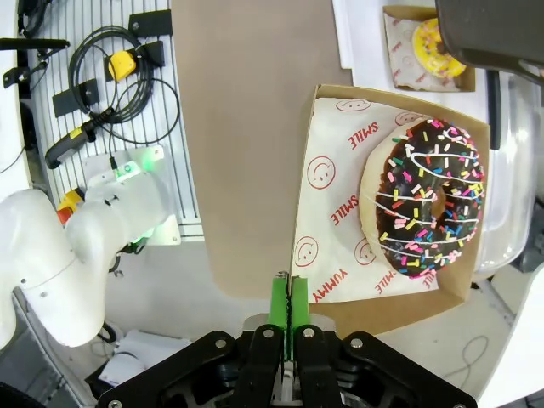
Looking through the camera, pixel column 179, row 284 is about 167.1 cm away.
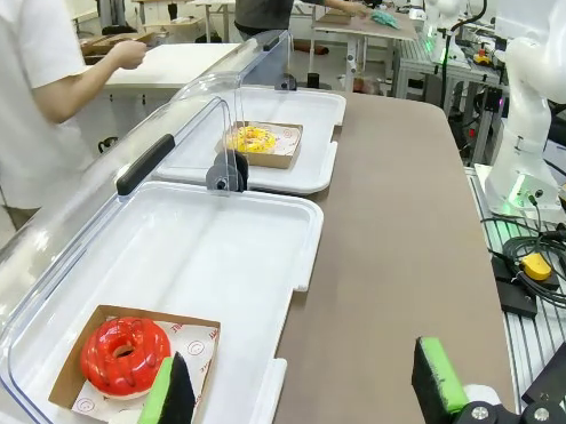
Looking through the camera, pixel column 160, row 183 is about 64.9 cm away.
